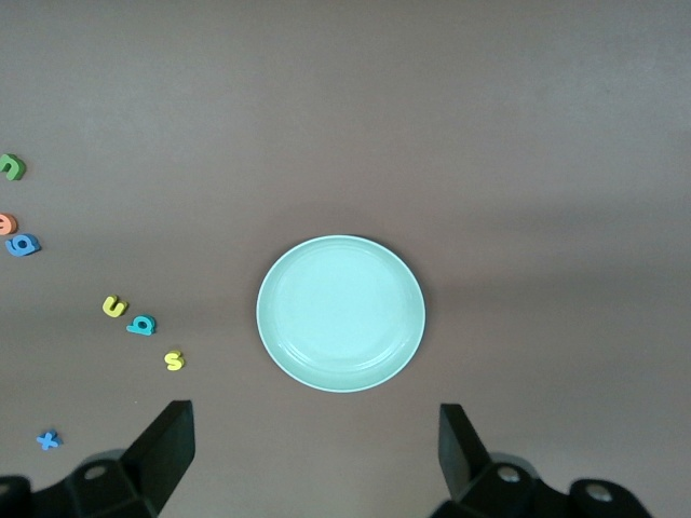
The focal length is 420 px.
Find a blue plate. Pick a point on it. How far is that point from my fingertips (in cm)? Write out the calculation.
Where the fingertips would meet: at (320, 412), depth ≈ 16.4 cm
Blue plate: at (341, 302), depth ≈ 51.3 cm
Forward = object depth - fingertip depth = 51.3 - 16.4 = 34.9 cm
Right of the fingertips ≈ 0.3 cm
Down from the fingertips ≈ -0.8 cm
Total distance = √(forward² + right² + down²) = √(34.9² + 0.3² + (-0.8)²) = 34.9 cm
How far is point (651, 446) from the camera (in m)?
0.55
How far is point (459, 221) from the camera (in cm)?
48.4
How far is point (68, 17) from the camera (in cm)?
44.4
